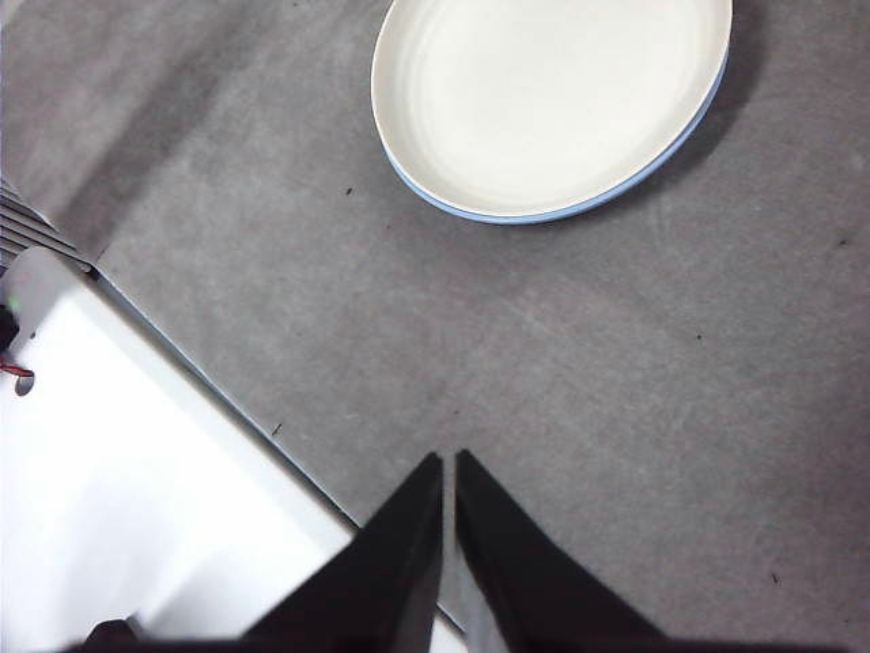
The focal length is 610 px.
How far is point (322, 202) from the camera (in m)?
0.41
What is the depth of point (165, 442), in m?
0.39
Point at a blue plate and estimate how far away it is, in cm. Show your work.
Location: (476, 212)
Edge pixels: (373, 112), (706, 112)
Apparent size = 706 - 373 = 333 px
True size: about 18.7 cm
Distance = focal length * true size / apparent size = 610 * 18.7 / 333 = 34.3 cm
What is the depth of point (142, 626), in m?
0.36
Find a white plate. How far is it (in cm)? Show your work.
Location: (543, 95)
Edge pixels: (373, 112), (704, 112)
Apparent size = 704 - 373 = 331 px
True size: about 18.7 cm
Distance = focal length * true size / apparent size = 610 * 18.7 / 331 = 34.5 cm
